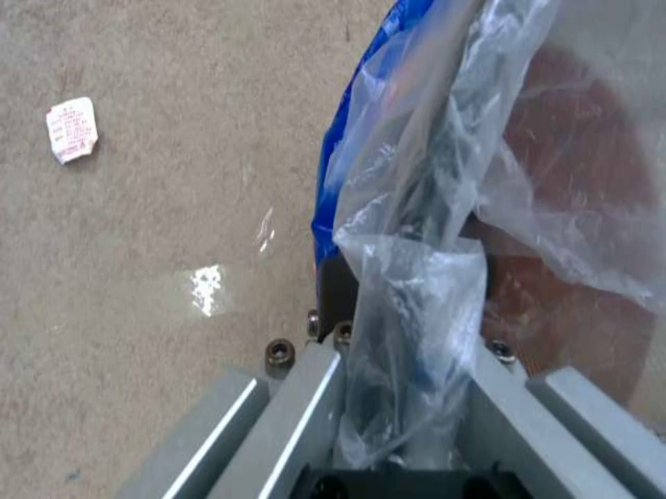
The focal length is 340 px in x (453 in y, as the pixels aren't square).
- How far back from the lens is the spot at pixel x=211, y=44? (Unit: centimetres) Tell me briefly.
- Estimated at 38.5cm.
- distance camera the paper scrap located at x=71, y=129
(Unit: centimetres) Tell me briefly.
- About 35.7cm from the camera.
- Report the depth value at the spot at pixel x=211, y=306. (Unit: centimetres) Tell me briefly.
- It's about 38.1cm away.
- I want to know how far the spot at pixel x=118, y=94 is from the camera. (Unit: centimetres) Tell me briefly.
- Around 37.0cm.
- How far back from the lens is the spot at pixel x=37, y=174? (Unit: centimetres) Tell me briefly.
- Maybe 35.8cm.
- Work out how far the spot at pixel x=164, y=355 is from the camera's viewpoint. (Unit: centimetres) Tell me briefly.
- It's roughly 37.4cm from the lens.
